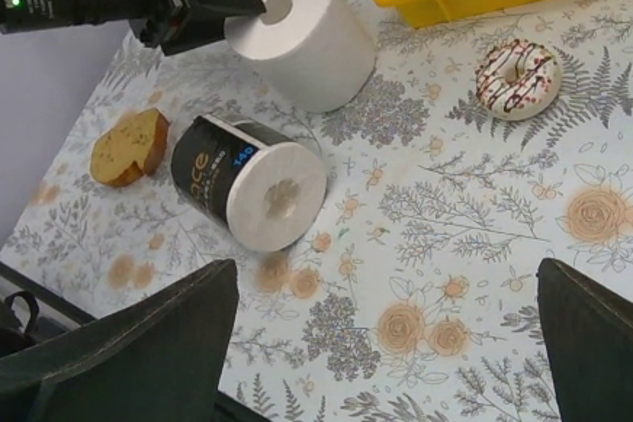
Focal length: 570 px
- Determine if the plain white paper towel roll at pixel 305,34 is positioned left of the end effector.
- Yes
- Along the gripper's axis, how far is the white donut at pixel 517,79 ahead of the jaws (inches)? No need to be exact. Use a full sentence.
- Moving straight along its axis, the tool tip reaches the level of the white donut at pixel 517,79 after 11 inches.
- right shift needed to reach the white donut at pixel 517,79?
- Yes
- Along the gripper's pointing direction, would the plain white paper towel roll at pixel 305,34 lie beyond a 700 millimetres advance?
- No
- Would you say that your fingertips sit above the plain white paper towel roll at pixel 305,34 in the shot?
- No.
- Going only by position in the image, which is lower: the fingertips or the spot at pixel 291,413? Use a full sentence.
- The spot at pixel 291,413 is lower in the image.
